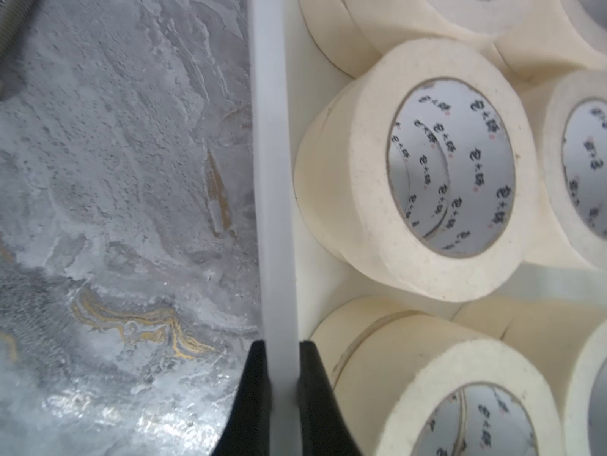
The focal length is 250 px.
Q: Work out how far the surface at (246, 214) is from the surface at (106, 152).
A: 84 mm
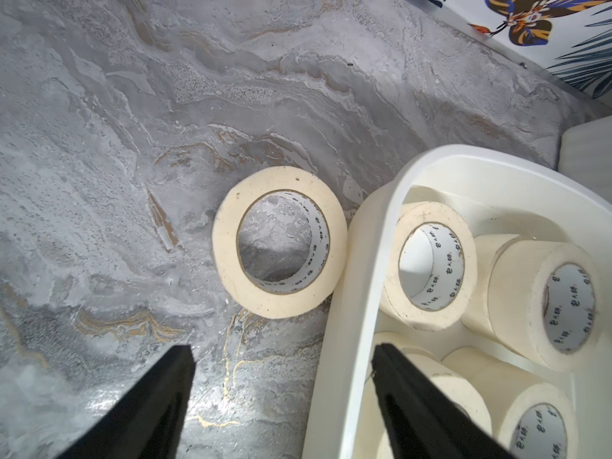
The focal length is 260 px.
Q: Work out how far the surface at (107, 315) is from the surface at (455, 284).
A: 318 mm
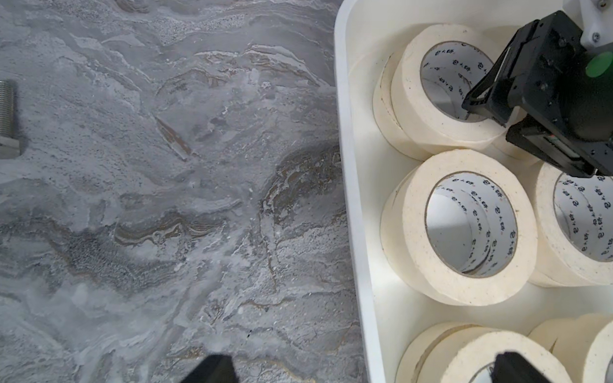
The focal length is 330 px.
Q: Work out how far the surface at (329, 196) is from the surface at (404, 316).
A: 125 mm
